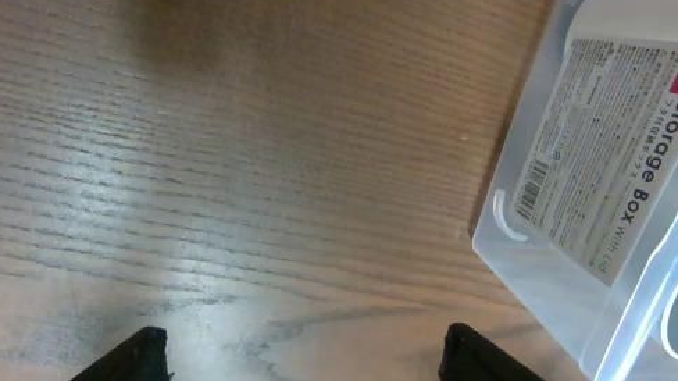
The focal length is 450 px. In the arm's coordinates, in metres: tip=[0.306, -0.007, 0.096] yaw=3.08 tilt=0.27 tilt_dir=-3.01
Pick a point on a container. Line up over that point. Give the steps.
Container: at (620, 145)
Going straight down, the gripper lands at: (231, 171)
Error right in the picture: about 0.116 m
Error up in the picture: about 0.027 m
Picture right, in the arm's axes = (cos(yaw), sin(yaw)) = (cos(3.08), sin(3.08)) = (-0.998, 0.062)
Picture up, in the arm's axes = (-sin(yaw), cos(yaw)) = (-0.062, -0.998)
Move = error right * picture right + error up * picture up = 0.116 * (-0.998, 0.062) + 0.027 * (-0.062, -0.998) = (-0.117, -0.020) m
Target = tip + move = (0.306, -0.007) + (-0.117, -0.020) = (0.189, -0.027) m
Length of the move = sqrt((-0.117)^2 + (-0.020)^2) = 0.119 m
Lined up to begin with (within 0.02 m)? 0.119 >= 0.02, so no
